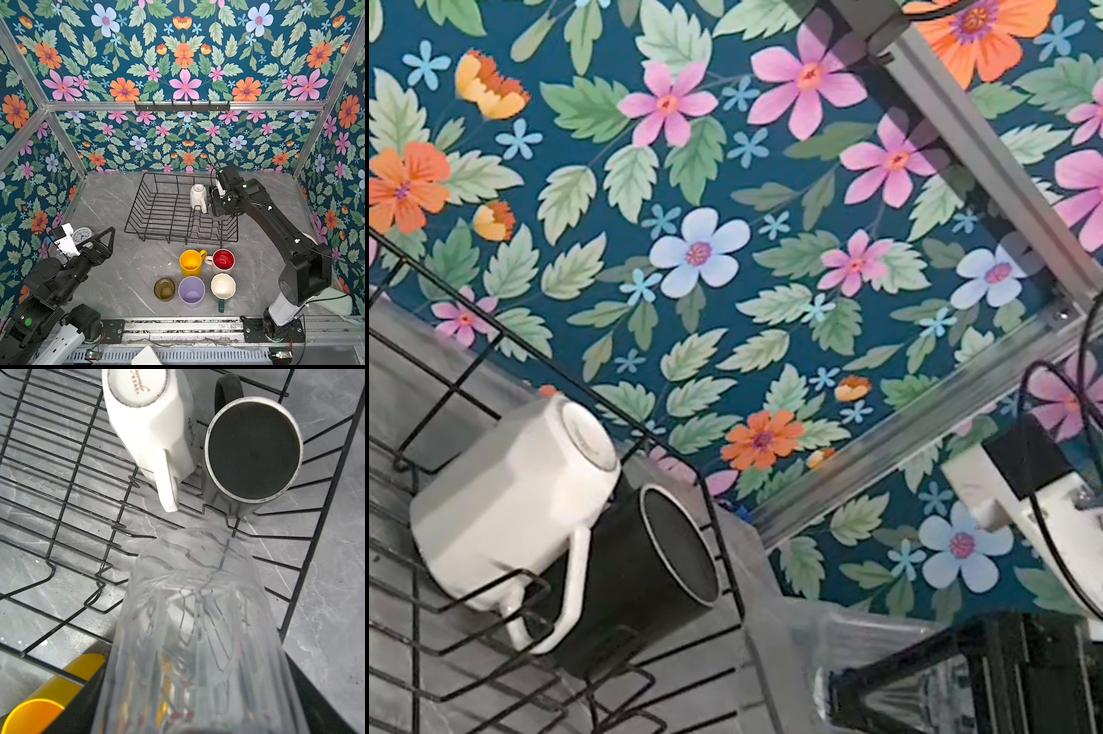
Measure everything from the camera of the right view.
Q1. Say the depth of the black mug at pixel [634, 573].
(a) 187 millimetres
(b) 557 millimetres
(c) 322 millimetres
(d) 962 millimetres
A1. b

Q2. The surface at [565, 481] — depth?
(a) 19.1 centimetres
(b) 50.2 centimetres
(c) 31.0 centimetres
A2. b

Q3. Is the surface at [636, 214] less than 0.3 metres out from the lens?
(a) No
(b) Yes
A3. a

